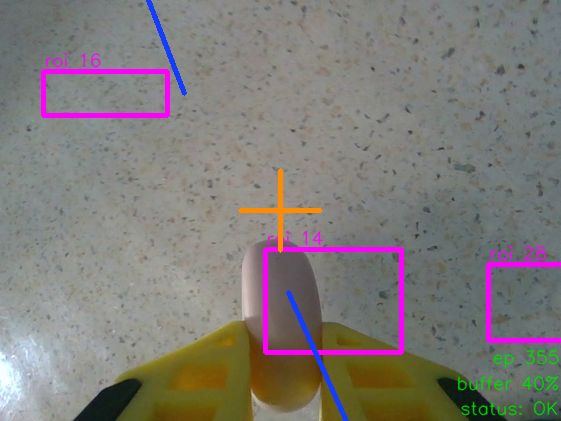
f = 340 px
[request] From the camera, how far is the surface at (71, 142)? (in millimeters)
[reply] The range from the camera to the surface at (71, 142) is 229 mm.
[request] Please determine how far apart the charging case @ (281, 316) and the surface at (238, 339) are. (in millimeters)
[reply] Straight-line distance, the charging case @ (281, 316) to the surface at (238, 339): 11 mm.
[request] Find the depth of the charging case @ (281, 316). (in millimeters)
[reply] The range from the camera to the charging case @ (281, 316) is 83 mm.
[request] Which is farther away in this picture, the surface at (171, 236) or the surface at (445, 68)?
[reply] Measured from the camera, the farther of the surface at (171, 236) and the surface at (445, 68) is the surface at (171, 236).
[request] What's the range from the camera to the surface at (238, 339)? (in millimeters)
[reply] In camera coordinates, the surface at (238, 339) has a depth of 80 mm.
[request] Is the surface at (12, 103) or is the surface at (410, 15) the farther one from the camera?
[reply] Measured from the camera, the farther of the surface at (12, 103) and the surface at (410, 15) is the surface at (12, 103).
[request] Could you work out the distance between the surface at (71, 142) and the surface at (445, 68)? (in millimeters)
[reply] The Euclidean distance from the surface at (71, 142) to the surface at (445, 68) measures 227 mm.
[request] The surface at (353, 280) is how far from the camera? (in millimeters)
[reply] Relative to the camera, the surface at (353, 280) sits at a depth of 151 mm.
